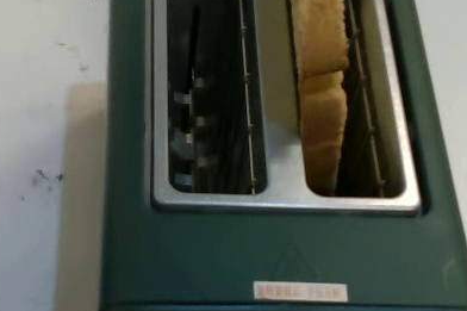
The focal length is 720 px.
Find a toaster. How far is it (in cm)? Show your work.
Location: (230, 261)
Edge pixels: (106, 199), (455, 199)
Apparent size = 455 - 106 = 349 px
True size ≈ 12.1 cm
Distance = focal length · true size / apparent size = 720 · 12.1 / 349 = 25.0 cm
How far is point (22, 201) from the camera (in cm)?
41.6
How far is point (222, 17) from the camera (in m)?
0.340
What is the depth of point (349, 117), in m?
0.301
